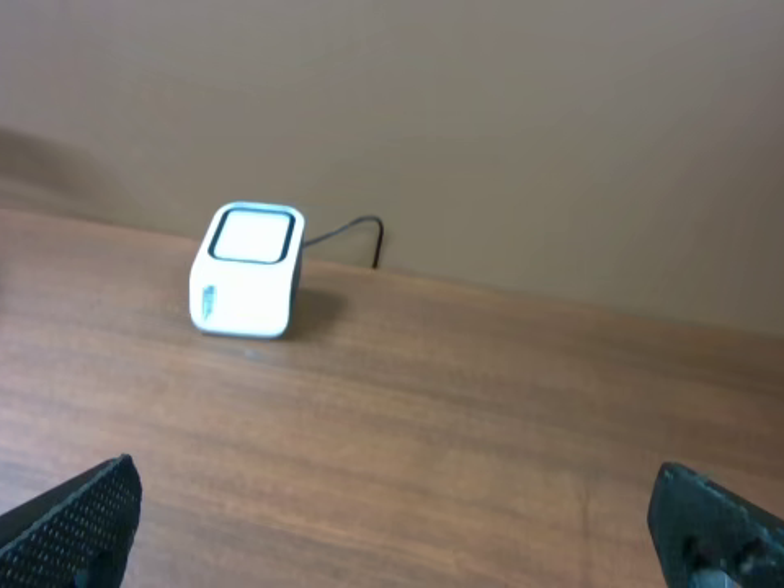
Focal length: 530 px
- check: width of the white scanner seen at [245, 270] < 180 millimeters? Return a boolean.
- True
